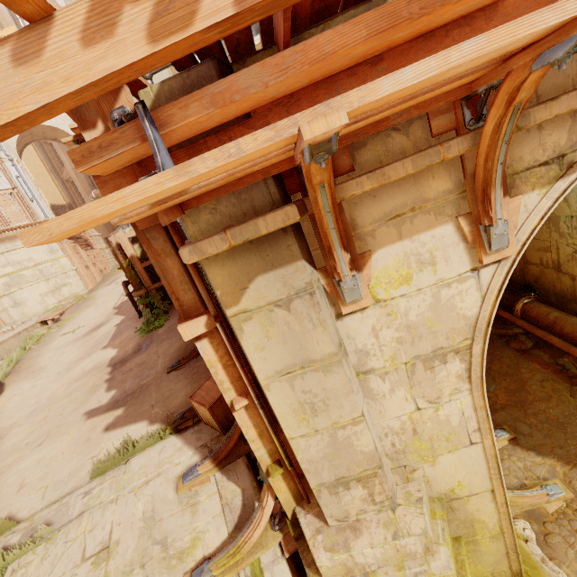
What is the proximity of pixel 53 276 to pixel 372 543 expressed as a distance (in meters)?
21.9

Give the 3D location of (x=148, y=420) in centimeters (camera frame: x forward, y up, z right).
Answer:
(575, -263, -279)

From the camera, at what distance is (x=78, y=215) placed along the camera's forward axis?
49.5 inches

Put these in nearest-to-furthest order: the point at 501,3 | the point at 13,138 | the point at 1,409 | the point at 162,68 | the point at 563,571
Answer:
the point at 501,3, the point at 162,68, the point at 563,571, the point at 1,409, the point at 13,138

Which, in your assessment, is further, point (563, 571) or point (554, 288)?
point (554, 288)

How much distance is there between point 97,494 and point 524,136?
22.3 ft

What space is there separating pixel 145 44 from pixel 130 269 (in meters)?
9.48

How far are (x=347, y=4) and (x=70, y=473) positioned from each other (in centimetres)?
749

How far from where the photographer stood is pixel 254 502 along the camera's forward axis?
3707 millimetres

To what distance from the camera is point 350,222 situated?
2170 millimetres

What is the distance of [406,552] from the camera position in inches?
102

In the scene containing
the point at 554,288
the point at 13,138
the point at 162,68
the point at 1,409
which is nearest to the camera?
the point at 162,68

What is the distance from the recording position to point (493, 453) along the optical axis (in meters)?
2.82

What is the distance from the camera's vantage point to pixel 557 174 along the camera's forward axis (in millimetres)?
2086

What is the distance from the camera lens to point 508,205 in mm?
2094

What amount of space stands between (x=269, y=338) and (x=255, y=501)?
9.18 ft

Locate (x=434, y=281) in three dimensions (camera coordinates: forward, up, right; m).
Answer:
(2.32, 0.05, 1.17)

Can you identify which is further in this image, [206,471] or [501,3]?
[206,471]

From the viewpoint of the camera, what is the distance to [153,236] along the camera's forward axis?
89.7 inches

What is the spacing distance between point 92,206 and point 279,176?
1.16 metres

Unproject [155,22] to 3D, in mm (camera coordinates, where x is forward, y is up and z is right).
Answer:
(1177, 1083, -542)

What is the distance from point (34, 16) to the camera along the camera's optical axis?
3.79ft

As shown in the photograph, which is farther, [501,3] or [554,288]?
[554,288]
